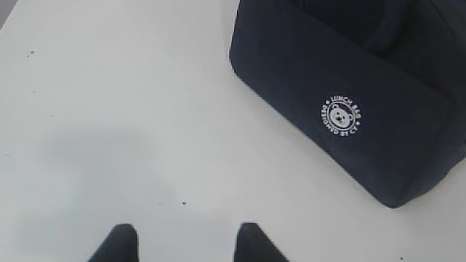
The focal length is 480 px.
Q: Would a rightward sideways sweep of the gripper, in the camera's view, be the direction that could clip the white logo?
A: yes
B: no
A: A
Q: Would the lunch bag at pixel (361, 34) appear on the left or right if this photo were shown mirrored?
A: left
B: right
A: A
Q: If the photo were rotated 180 degrees, which side would the lunch bag at pixel (361, 34) end up on, left or right?
A: right
B: left
A: B
Q: Which direction, right or left, do you sweep the white logo to get it farther from the gripper, as the camera sees it?
A: left
B: right
A: B
